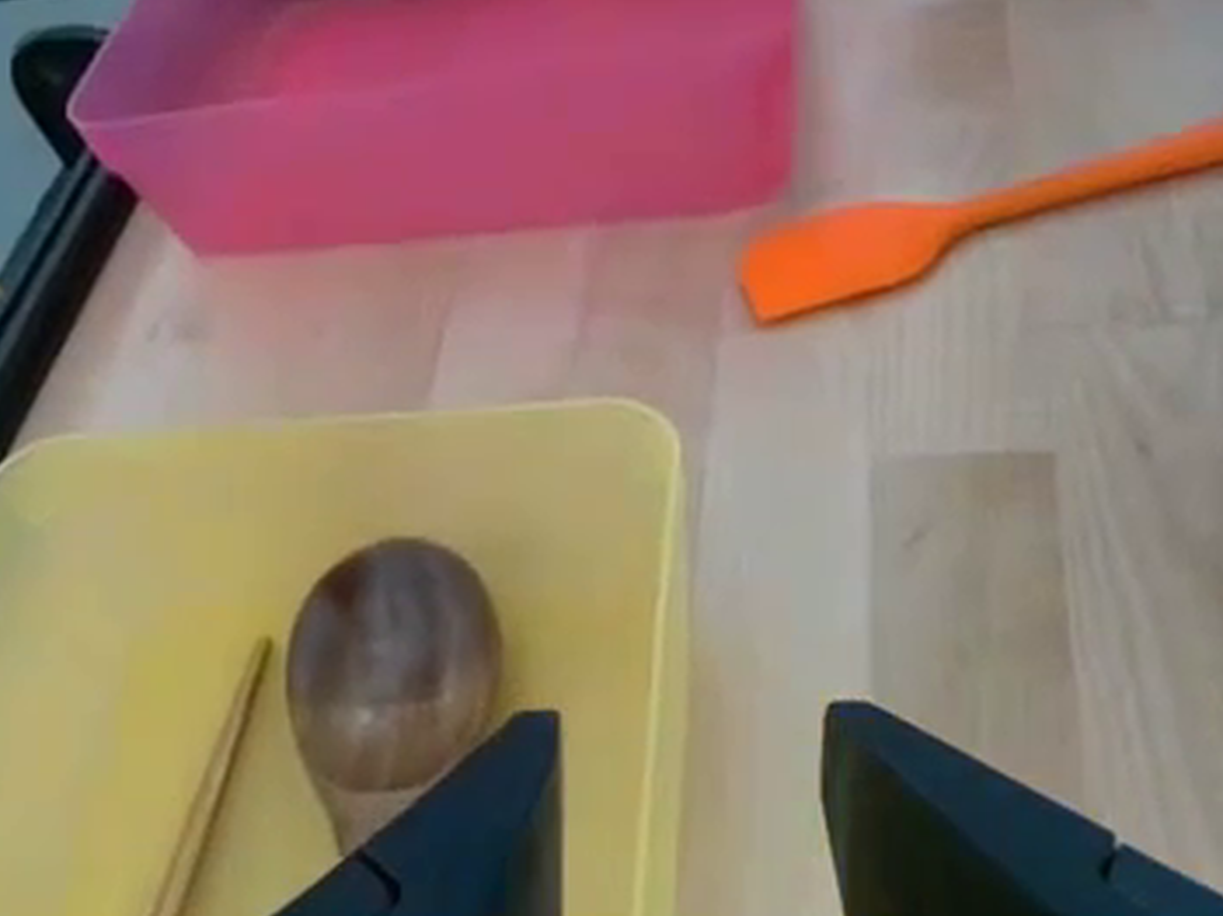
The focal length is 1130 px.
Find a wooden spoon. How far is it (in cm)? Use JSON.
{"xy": [395, 635], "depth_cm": 26.8}
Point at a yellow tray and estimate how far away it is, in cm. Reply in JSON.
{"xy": [144, 548], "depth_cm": 33.2}
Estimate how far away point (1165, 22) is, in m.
0.388
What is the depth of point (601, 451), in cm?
28.3
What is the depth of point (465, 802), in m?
0.083
